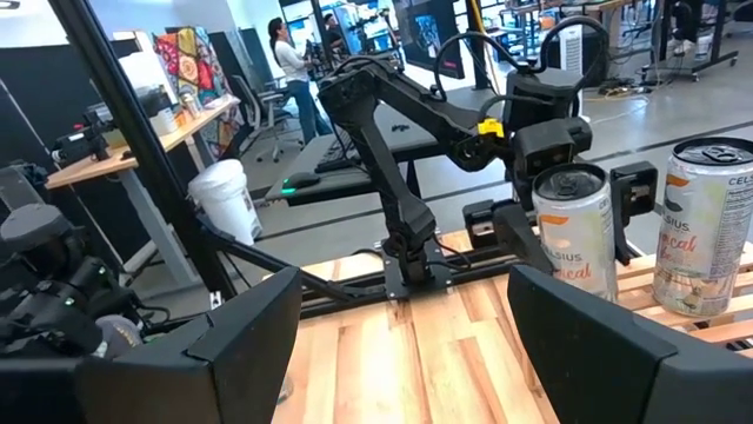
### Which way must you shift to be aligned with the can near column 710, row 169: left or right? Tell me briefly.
Hmm, right.

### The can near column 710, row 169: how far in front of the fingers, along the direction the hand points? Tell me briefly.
The can near column 710, row 169: 186mm.

